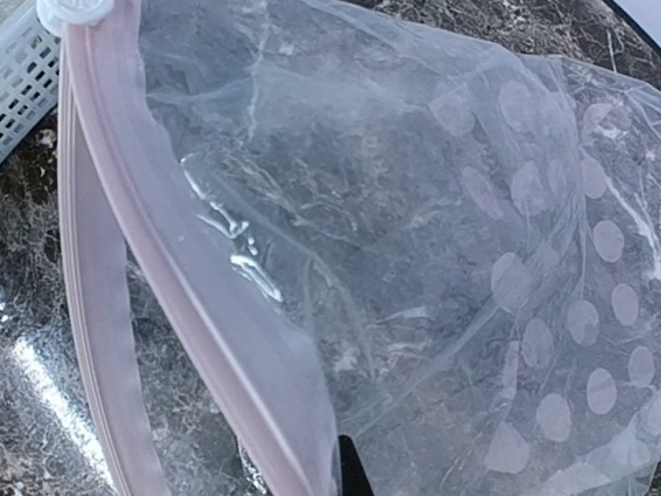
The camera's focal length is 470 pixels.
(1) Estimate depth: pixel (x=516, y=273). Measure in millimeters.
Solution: Approx. 249 millimeters.
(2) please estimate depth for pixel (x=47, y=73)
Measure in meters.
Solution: Approx. 0.212 meters.
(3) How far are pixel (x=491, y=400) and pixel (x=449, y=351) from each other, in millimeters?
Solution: Approx. 38 millimeters.
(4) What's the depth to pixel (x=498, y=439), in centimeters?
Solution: Approx. 23.4 centimeters.
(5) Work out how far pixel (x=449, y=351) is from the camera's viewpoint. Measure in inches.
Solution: Approx. 9.5 inches.
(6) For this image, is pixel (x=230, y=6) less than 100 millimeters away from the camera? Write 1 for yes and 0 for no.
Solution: 0
